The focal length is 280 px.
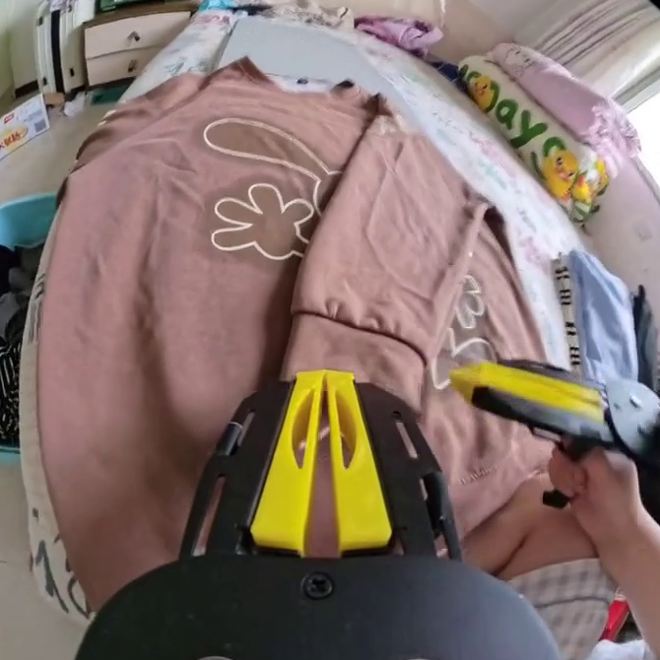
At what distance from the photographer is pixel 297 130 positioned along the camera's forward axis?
0.342 m

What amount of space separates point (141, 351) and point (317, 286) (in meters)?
0.145

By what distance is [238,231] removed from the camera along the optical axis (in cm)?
24.3

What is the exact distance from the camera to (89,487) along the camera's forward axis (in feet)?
0.401

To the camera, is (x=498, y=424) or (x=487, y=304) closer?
(x=498, y=424)

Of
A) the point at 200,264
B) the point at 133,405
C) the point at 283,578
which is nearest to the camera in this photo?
the point at 283,578

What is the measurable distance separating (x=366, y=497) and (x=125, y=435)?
17.5cm

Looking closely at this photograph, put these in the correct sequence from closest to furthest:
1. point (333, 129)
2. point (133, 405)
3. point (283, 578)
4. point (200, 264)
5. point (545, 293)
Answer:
point (283, 578), point (133, 405), point (200, 264), point (333, 129), point (545, 293)

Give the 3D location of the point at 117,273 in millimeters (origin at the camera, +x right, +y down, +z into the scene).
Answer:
(-179, -54, 194)

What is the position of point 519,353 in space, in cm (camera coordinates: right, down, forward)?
(27.1, 2.5, 34.1)

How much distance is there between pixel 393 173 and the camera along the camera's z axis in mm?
366

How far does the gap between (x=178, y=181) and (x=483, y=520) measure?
0.487 metres

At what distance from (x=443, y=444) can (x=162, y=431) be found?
232 mm

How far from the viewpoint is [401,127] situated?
0.422 metres

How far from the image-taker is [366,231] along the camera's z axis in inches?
11.36

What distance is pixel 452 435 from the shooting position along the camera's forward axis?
0.231 metres

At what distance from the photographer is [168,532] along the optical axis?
0.431 feet

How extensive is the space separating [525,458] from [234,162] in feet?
1.588

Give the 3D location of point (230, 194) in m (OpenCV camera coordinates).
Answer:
(-0.100, -0.141, 0.257)

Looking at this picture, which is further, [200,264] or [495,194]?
[495,194]

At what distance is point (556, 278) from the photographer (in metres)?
0.561

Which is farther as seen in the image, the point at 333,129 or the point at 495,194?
the point at 495,194

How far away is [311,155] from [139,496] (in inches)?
15.87
